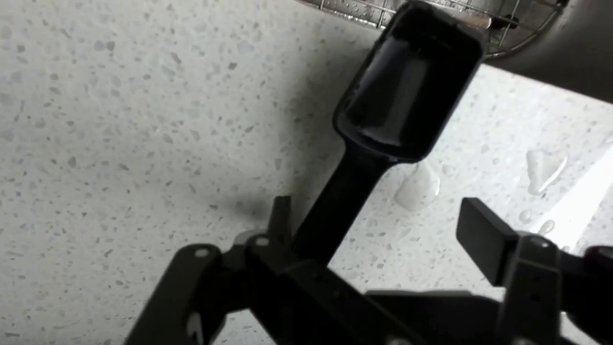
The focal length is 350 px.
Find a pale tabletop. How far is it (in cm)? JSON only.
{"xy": [119, 144], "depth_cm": 14.8}
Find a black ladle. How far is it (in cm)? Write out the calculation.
Position in the image: (409, 96)
Opposite edges: (334, 110), (421, 160)
Size in pixels = sqrt((421 - 334)^2 + (160 - 110)^2) = 100 px
Real size ≈ 4.1 cm
Depth = focal length * real size / size in pixels = 350 * 4.1 / 100 = 14.3 cm
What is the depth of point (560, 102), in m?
0.172
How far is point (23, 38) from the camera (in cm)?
12.9
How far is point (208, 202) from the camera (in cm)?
16.3
